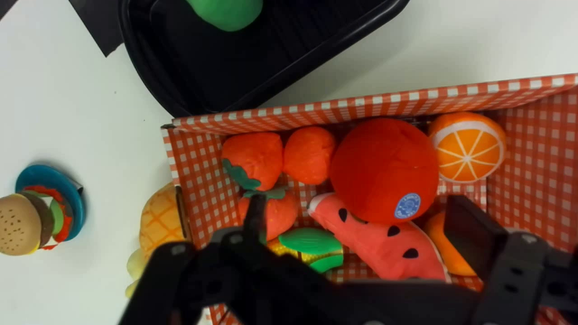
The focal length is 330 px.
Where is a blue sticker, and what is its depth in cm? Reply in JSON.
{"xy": [408, 204], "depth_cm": 22.3}
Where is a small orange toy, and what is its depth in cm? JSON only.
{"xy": [309, 147], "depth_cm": 25.3}
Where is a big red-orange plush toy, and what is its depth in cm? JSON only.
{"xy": [384, 176], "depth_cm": 22.1}
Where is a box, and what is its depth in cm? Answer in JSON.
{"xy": [526, 194], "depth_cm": 23.6}
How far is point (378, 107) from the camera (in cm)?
20.9
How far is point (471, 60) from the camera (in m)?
0.272
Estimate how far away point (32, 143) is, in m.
0.393
